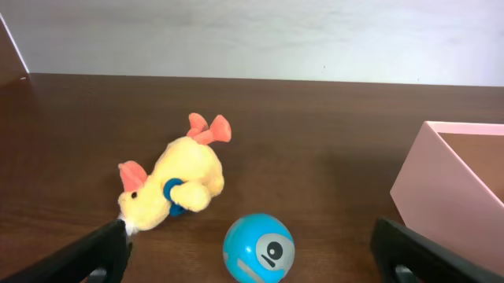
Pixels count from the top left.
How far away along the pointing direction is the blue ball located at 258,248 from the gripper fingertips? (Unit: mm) 63
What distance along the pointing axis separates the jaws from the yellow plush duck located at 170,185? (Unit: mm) 133
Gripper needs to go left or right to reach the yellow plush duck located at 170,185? left
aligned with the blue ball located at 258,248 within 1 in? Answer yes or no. no
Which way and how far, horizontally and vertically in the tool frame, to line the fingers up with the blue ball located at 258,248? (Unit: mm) 5 right / 80 down
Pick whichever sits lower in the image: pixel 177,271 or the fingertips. pixel 177,271
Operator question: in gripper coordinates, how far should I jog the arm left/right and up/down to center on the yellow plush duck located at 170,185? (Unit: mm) 79 left / 74 down
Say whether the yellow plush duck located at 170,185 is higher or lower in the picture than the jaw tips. higher
